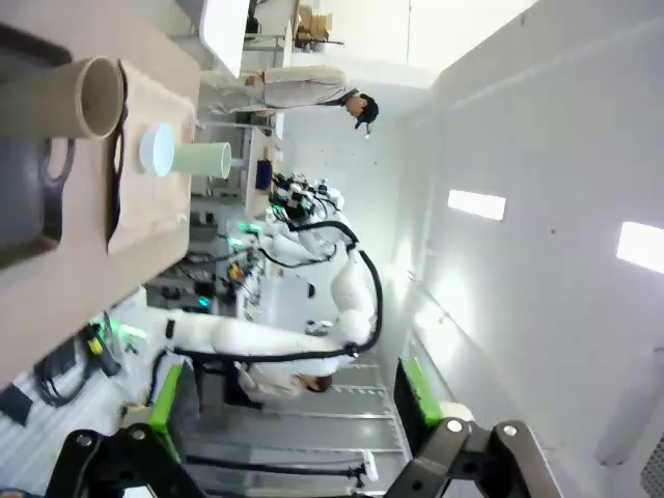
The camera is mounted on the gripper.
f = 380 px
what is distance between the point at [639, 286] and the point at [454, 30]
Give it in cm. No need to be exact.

Approximately 399cm

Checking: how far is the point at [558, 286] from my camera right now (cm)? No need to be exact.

Approximately 178cm

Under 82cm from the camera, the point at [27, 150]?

Yes

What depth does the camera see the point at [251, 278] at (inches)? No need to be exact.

Approximately 105in

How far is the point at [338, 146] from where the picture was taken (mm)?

Approximately 4988mm

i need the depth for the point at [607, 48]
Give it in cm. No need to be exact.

Approximately 132cm

